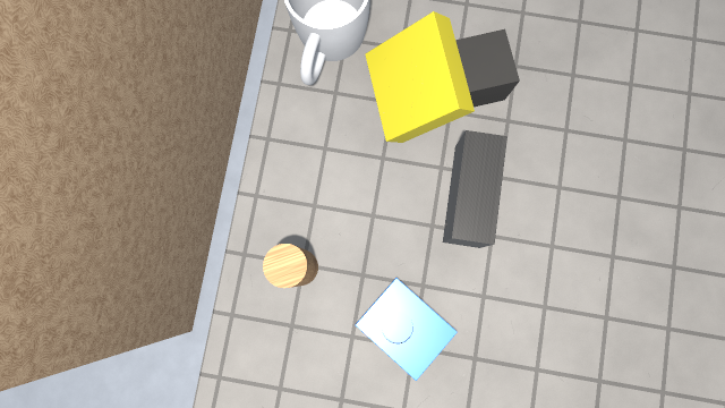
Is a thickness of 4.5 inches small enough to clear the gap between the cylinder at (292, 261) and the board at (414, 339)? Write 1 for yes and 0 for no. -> 0
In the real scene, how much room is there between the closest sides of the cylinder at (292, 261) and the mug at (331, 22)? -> Approximately 5.6 inches.
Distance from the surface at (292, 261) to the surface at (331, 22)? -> Approximately 9.6 inches.
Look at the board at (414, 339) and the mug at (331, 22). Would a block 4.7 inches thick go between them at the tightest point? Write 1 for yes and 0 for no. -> 1
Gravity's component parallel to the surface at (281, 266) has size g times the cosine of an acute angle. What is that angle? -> Approximately 90°.
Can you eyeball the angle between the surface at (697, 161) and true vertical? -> Approximately 90°.
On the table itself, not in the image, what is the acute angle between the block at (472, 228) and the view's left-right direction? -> Approximately 81°.
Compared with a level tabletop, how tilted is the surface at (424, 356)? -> Approximately 0°.
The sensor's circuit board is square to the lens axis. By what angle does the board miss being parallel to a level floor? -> Approximately 8°.
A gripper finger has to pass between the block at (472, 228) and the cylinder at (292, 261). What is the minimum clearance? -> Approximately 4.5 inches.
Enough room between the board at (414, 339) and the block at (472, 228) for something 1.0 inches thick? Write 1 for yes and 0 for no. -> 1
